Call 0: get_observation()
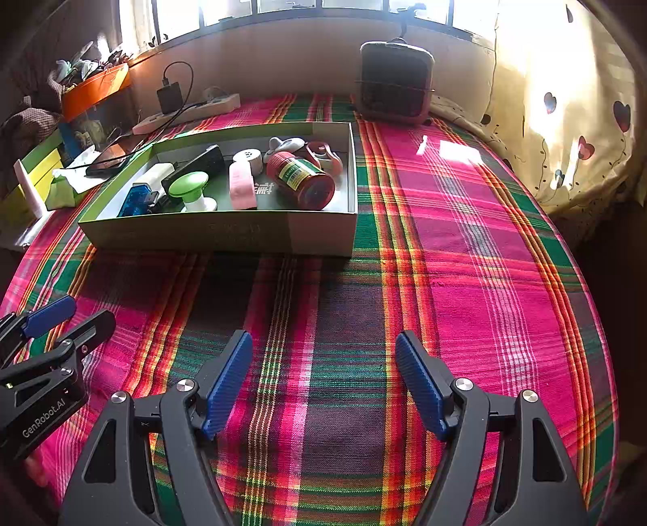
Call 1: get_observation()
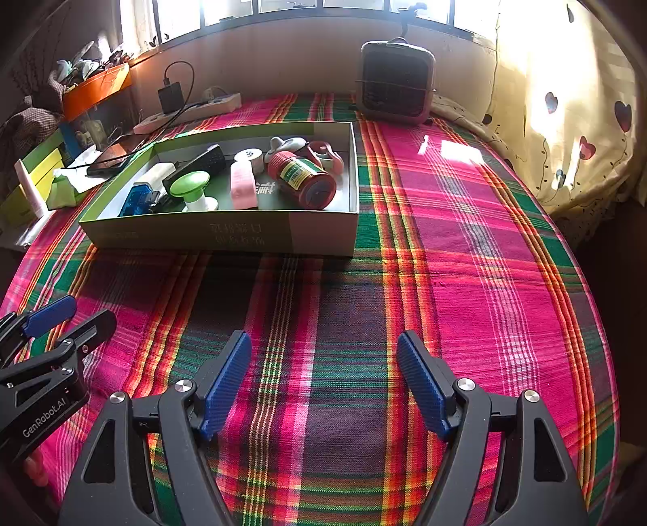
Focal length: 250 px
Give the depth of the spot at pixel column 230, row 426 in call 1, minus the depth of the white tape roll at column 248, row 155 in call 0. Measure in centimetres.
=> -11.0
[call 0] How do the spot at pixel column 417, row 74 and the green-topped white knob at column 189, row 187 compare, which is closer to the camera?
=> green-topped white knob at column 189, row 187
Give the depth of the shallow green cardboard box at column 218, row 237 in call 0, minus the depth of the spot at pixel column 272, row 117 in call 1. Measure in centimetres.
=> -19.2
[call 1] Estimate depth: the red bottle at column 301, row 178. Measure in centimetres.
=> 15.8
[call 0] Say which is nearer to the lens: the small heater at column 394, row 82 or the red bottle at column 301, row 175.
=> red bottle
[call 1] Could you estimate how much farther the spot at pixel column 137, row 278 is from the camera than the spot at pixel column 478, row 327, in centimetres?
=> 2.4
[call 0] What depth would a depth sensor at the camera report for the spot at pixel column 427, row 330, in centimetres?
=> 12.5
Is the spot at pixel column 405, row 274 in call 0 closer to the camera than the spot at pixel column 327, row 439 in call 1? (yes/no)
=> no
